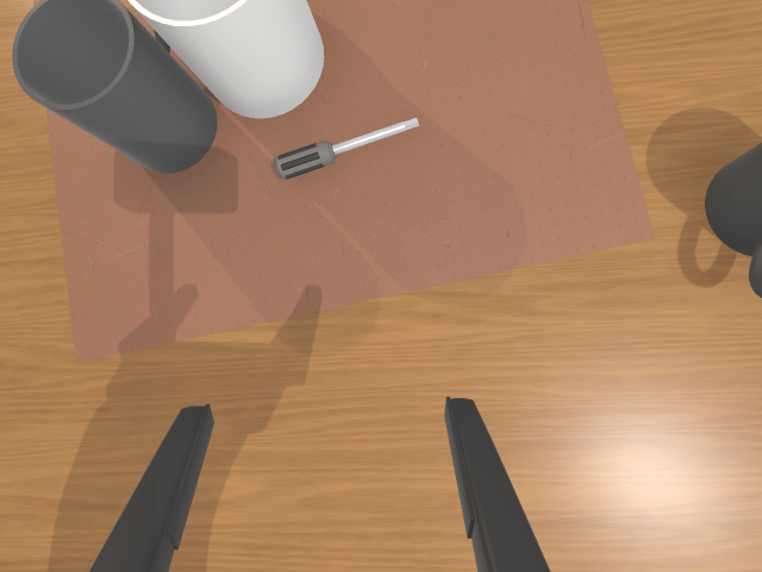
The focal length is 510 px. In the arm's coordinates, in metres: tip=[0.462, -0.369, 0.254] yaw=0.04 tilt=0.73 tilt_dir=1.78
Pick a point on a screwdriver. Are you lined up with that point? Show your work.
Screwdriver: at (329, 151)
Going straight down, the gripper lands at: (392, 373)
Offset right in the picture ~ -0.038 m
Offset up in the picture ~ 0.153 m
Picture right, in the arm's axes = (cos(yaw), sin(yaw)) = (cos(0.04), sin(0.04)) = (0.999, 0.040)
Picture up, in the arm's axes = (-sin(yaw), cos(yaw)) = (-0.040, 0.999)
Move = offset right * picture right + offset up * picture up = -0.038 * (0.999, 0.040) + 0.153 * (-0.040, 0.999) = (-0.044, 0.151) m
New position = tip + move = (0.462, -0.369) + (-0.044, 0.151) = (0.418, -0.218) m
Length of the move = sqrt((-0.044)**2 + 0.151**2) = 0.157 m
Lined up (within 0.02 m)? 0.157 >= 0.02, so no
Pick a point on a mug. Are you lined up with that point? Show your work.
Mug: at (139, 98)
Going straight down, the gripper lands at: (392, 373)
Offset right in the picture ~ -0.134 m
Offset up in the picture ~ 0.164 m
Picture right, in the arm's axes = (cos(yaw), sin(yaw)) = (cos(0.04), sin(0.04)) = (0.999, 0.040)
Picture up, in the arm's axes = (-sin(yaw), cos(yaw)) = (-0.040, 0.999)
Move = offset right * picture right + offset up * picture up = -0.134 * (0.999, 0.040) + 0.164 * (-0.040, 0.999) = (-0.140, 0.158) m
New position = tip + move = (0.462, -0.369) + (-0.140, 0.158) = (0.322, -0.211) m
Length of the move = sqrt((-0.140)**2 + 0.158**2) = 0.211 m
Lined up (within 0.02 m)? 0.211 >= 0.02, so no
